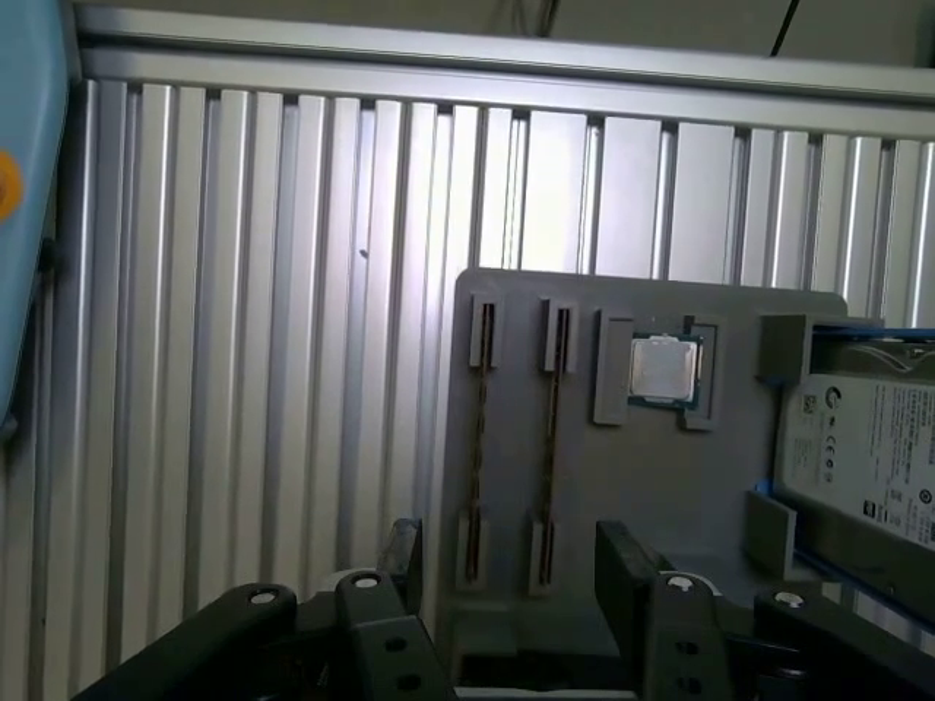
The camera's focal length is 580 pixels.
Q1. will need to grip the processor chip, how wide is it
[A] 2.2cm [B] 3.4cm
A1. B

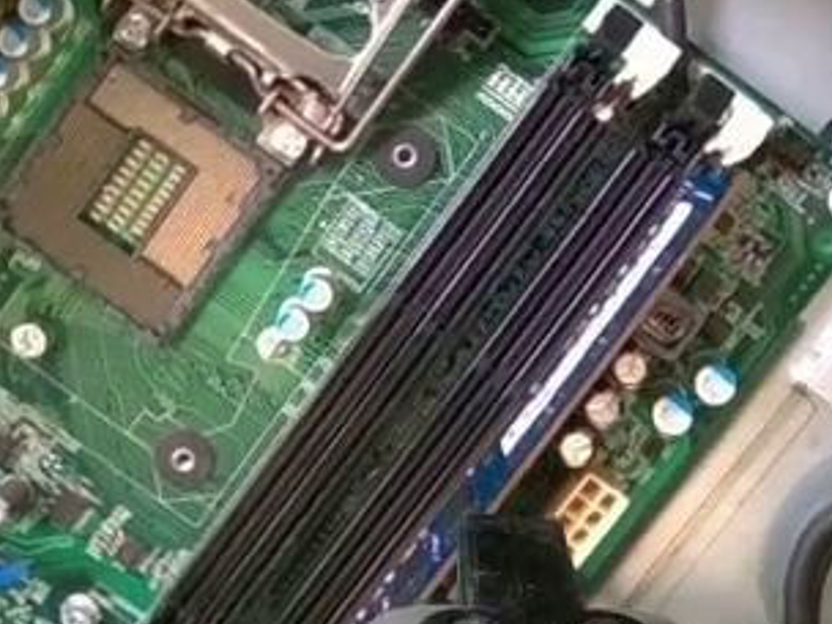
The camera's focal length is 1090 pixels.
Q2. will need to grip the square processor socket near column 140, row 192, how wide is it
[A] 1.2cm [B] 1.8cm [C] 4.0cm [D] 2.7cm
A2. C

